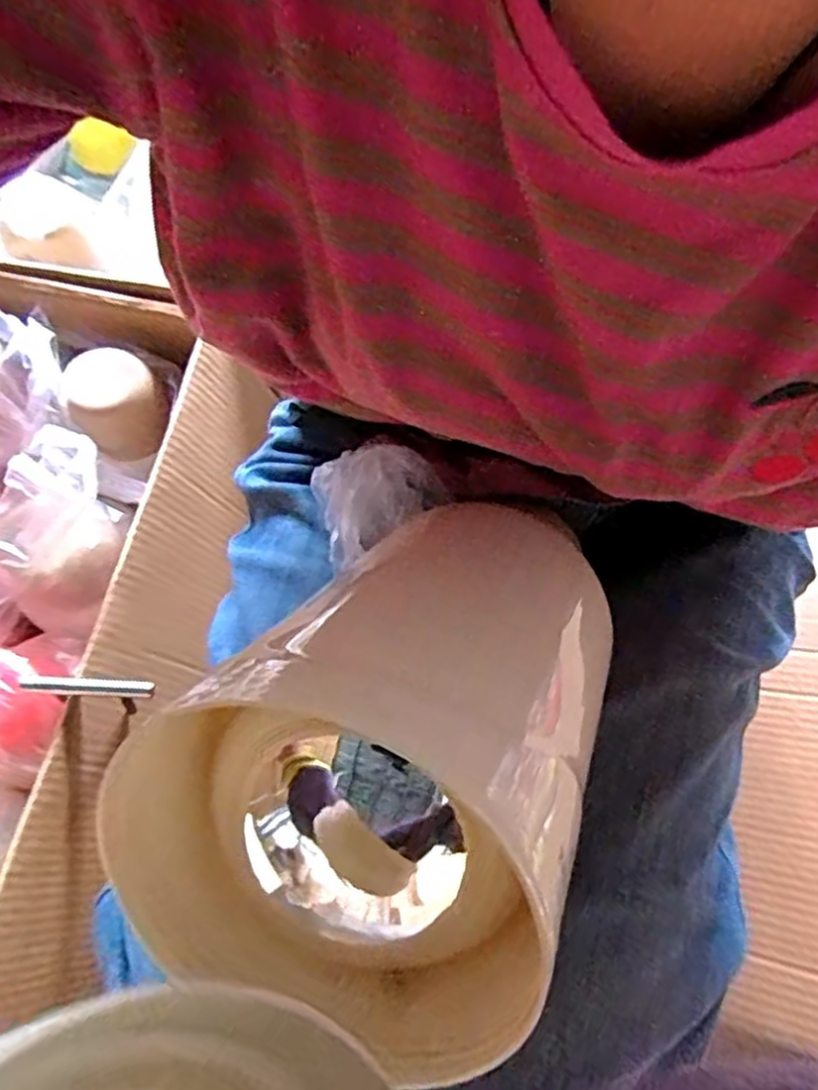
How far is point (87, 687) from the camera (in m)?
0.509
